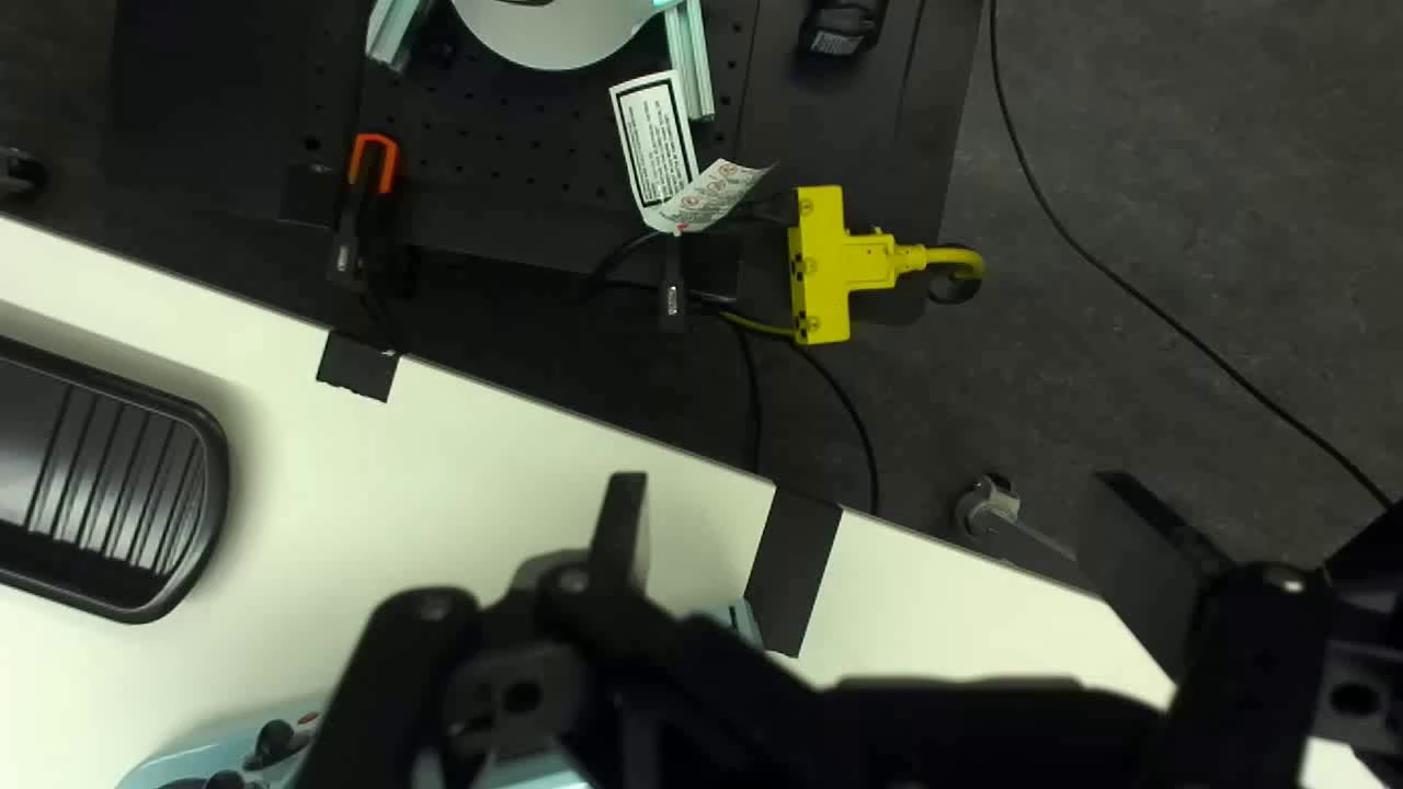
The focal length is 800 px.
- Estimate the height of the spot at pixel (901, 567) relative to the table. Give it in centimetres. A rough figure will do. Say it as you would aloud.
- Zero centimetres.
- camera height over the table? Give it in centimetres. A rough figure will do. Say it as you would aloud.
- Fifty-six centimetres.
